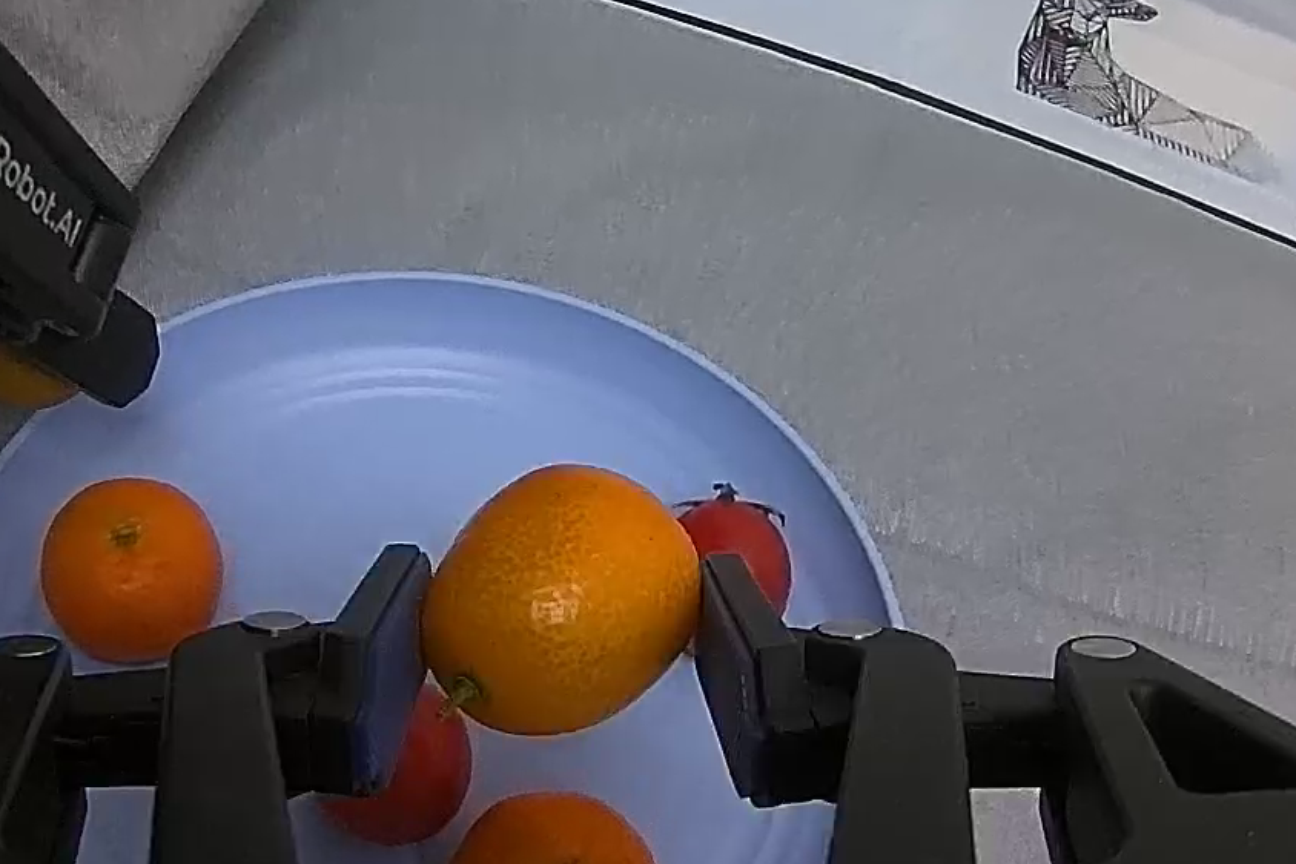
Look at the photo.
Q: To bring the plate at (344,396) to the oval orange fruit at (561,591), is the motion to the right or to the left in the image?
(a) left (b) right
A: b
Q: Can you tell me if the oval orange fruit at (561,591) is narrow enough for a gripper that opens to 1 centimetre?
(a) No (b) Yes
A: a
Q: Please state whether the plate at (344,396) is down or up from the tangerine in the image frame.
(a) down (b) up
A: b
Q: i need to know: does the tangerine go farther from the camera or closer to the camera when it's moved to the oval orange fruit at (561,591)?
(a) farther (b) closer
A: b
Q: Tell me which way the tangerine should move sideways to be centred in the frame.
(a) right (b) left
A: a
Q: Relative to the plate at (344,396), is the oval orange fruit at (561,591) closer to or farther from the camera?
(a) farther (b) closer
A: b
